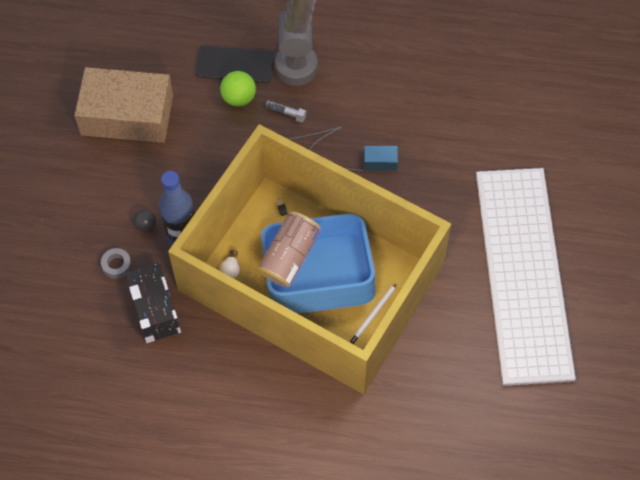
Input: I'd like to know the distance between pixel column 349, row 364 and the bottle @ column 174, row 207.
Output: Approx. 0.42 metres.
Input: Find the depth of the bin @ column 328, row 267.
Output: Approx. 2.46 metres.
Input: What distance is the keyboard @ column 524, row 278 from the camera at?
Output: Approx. 2.47 metres.
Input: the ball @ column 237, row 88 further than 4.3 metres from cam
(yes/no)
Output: No.
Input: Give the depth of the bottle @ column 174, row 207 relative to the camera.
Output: Approx. 2.38 metres.
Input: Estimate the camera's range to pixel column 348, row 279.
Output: Approx. 2.44 metres.
